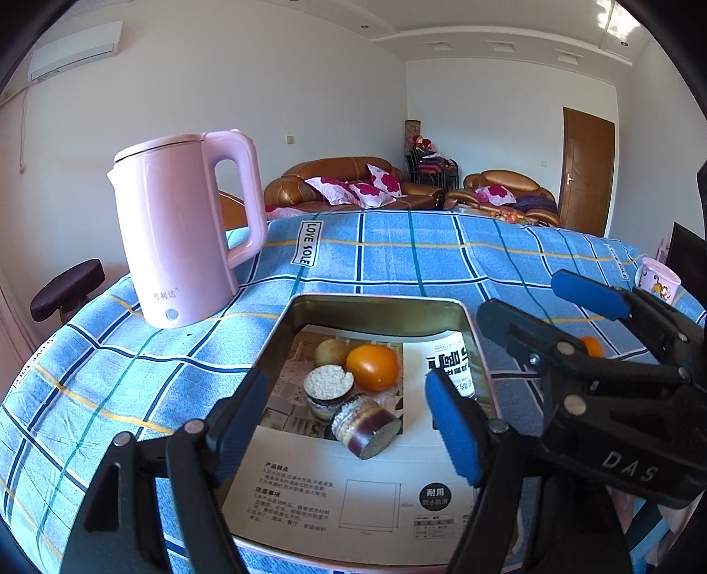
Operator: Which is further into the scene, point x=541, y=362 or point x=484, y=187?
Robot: Point x=484, y=187.
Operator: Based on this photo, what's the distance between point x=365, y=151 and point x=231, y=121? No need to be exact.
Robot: 1.9 metres.
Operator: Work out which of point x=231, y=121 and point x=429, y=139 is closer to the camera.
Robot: Point x=231, y=121.
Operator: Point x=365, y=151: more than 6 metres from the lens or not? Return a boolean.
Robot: False
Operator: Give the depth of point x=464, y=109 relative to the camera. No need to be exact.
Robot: 3.1 metres.
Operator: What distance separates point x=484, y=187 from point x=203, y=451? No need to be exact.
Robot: 3.7 metres.
